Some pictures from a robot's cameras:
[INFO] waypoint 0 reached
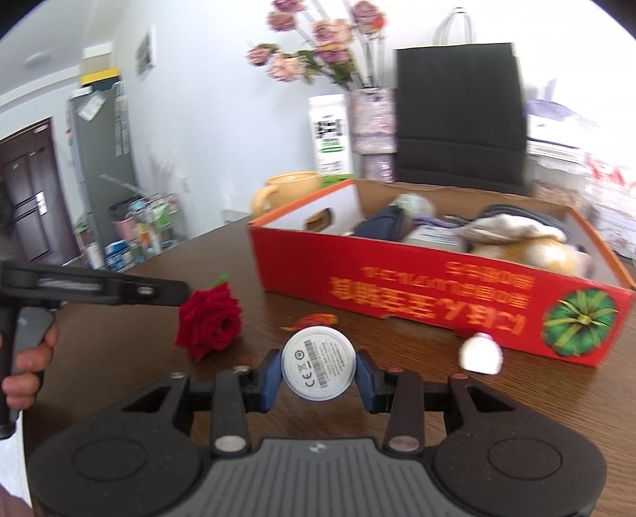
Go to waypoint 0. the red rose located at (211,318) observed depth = 21 cm
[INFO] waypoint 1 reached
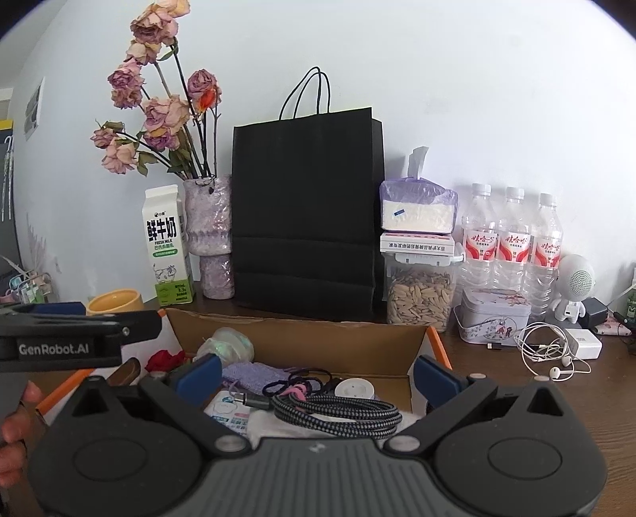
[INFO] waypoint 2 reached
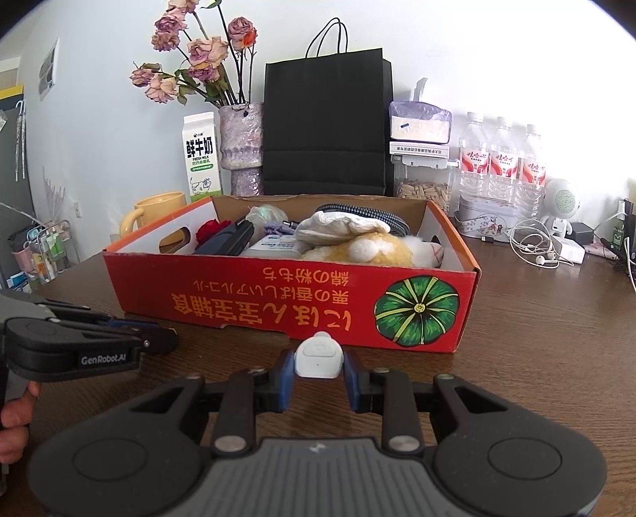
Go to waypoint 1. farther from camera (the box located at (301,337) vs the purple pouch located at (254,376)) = the box
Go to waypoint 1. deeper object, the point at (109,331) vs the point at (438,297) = the point at (438,297)
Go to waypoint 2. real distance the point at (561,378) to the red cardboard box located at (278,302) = 23 cm
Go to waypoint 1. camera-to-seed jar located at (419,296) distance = 41 cm
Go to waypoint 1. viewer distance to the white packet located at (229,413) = 21 cm
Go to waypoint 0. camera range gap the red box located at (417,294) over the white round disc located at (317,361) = 8 cm
